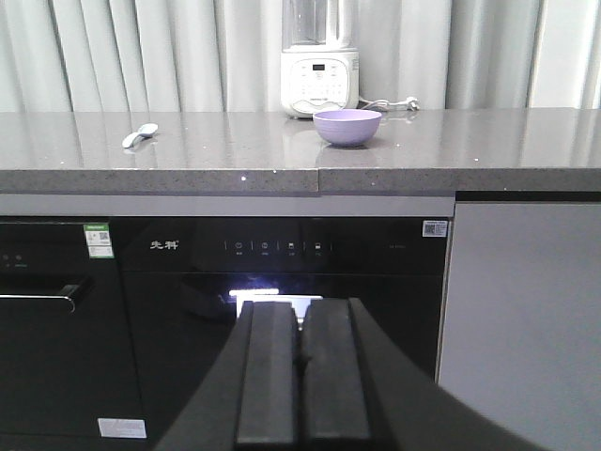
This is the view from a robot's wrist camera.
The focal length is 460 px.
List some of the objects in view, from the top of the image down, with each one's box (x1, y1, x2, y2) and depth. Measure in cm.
white blender: [281, 0, 359, 117]; 113.1 cm
purple bowl: [313, 109, 382, 147]; 85.0 cm
white spoon: [122, 123, 158, 148]; 101.5 cm
black oven: [111, 217, 448, 446]; 86.2 cm
black oven: [0, 218, 146, 451]; 94.6 cm

